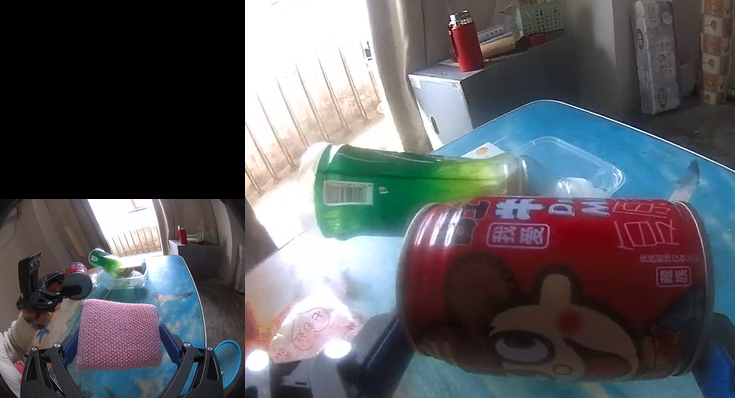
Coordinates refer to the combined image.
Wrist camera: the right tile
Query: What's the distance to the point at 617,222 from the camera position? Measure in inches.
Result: About 3.3in from the camera.
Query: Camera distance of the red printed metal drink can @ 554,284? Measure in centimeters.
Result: The depth is 7.8cm.
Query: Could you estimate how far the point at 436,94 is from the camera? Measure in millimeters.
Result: 1022mm or so.
